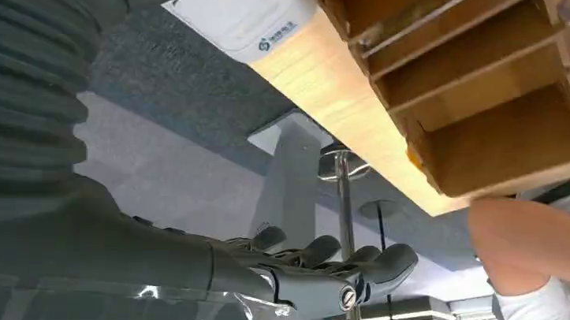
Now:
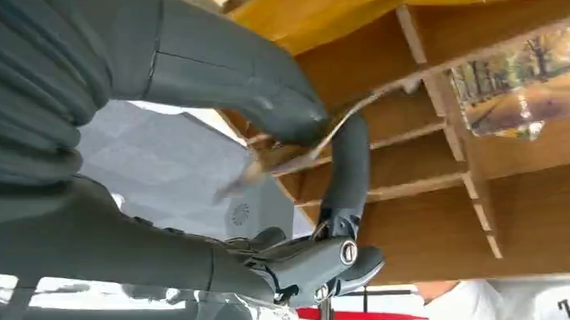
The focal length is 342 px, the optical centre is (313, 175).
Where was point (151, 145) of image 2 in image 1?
[167, 178]
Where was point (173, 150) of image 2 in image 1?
[188, 182]
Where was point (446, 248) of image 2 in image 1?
[531, 145]
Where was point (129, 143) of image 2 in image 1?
[145, 177]
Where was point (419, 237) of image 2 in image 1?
[501, 142]
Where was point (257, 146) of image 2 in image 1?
[357, 49]
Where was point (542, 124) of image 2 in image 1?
out of view
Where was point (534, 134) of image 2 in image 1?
out of view
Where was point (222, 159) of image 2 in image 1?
[237, 187]
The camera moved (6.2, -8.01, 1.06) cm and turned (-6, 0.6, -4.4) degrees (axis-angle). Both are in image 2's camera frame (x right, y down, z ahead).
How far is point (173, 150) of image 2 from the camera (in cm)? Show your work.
Same point in image 1: (188, 182)
Lens distortion: small
Corrected for the turn = (188, 182) rotated by (6, -0.6, 4.4) degrees = (185, 136)
Disparity in y = 136 − 150 = -14 px
Pixels from centre = 136 − 175 = -39 px
Depth = (focal length × move down − pixels from centre × move ahead) ÷ disparity = (342 × (-8.01) − (-39) × 1.06) ÷ (-14) = (-2739.42 − (-41.34)) ÷ (-14) = -2698.08 ÷ (-14) = 192.7 cm
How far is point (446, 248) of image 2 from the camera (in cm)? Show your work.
Same point in image 1: (531, 145)
Lens distortion: small
Corrected for the turn = (531, 145) rotated by (6, -0.6, 4.4) degrees = (532, 126)
Disparity in y = 126 − 248 = -122 px
Pixels from centre = 126 − 175 = -49 px
Depth = (focal length × move down − pixels from centre × move ahead) ÷ disparity = (342 × (-8.01) − (-49) × 1.06) ÷ (-122) = (-2739.42 − (-51.94)) ÷ (-122) = -2687.48 ÷ (-122) = 22.0 cm
